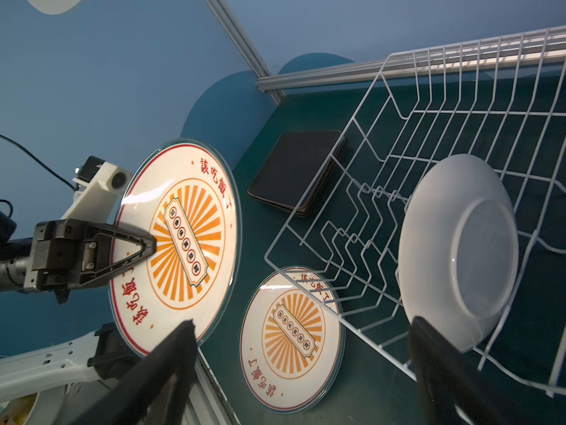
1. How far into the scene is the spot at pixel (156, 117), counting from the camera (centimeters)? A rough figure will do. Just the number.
70
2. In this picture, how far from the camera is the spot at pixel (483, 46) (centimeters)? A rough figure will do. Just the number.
35
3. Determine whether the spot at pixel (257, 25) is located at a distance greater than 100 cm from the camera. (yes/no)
no
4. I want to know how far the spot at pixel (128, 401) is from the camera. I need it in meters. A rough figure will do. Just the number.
0.07
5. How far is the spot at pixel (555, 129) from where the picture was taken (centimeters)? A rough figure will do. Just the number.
32
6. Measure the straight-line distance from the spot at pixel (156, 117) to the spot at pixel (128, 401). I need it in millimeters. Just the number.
773
